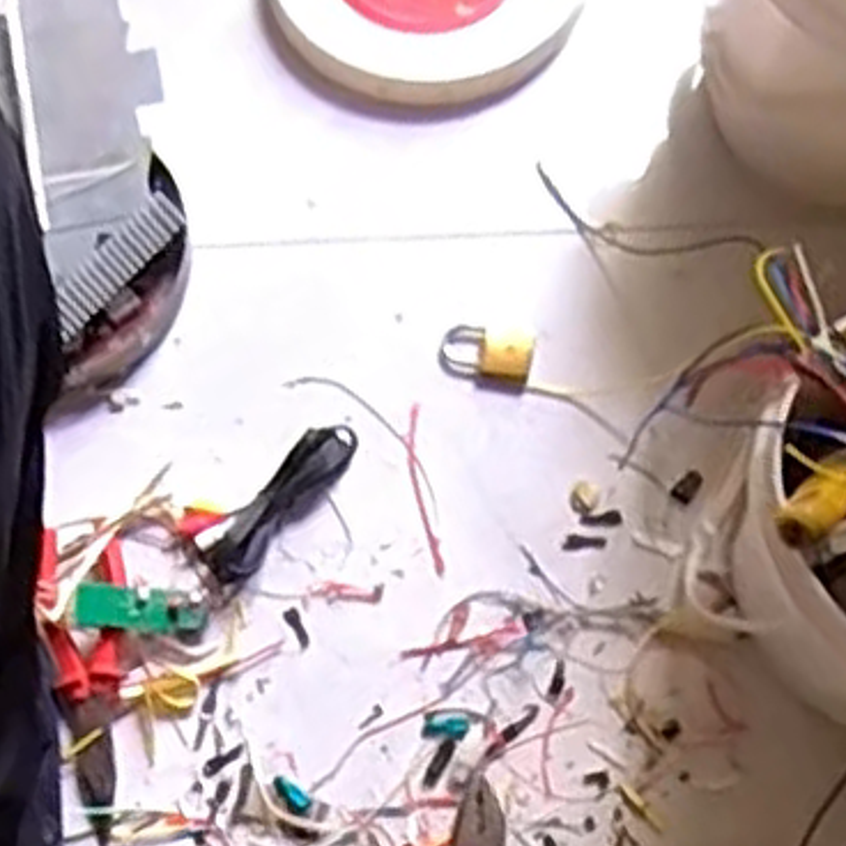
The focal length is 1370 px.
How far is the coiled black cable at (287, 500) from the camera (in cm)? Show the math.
Opposite edges: (354, 431), (211, 590)
Actual span ≈ 13.2 cm
Apparent span = sqrt((354 - 211)^2 + (590 - 431)^2) = 214 px
Depth = focal length * actual span / apparent span = 1370 * 13.2 / 214 = 84.5 cm
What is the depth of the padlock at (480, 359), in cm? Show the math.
Opposite edges: (438, 351), (532, 366)
Actual span ≈ 6.2 cm
Apparent span = sqrt((532 - 438)^2 + (366 - 351)^2) = 95 px
Depth = focal length * actual span / apparent span = 1370 * 6.2 / 95 = 89.4 cm
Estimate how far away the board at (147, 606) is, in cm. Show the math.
Opposite edges: (71, 603), (207, 619)
Actual span ≈ 8.2 cm
Apparent span = sqrt((207 - 71)^2 + (619 - 603)^2) = 137 px
Depth = focal length * actual span / apparent span = 1370 * 8.2 / 137 = 82.0 cm
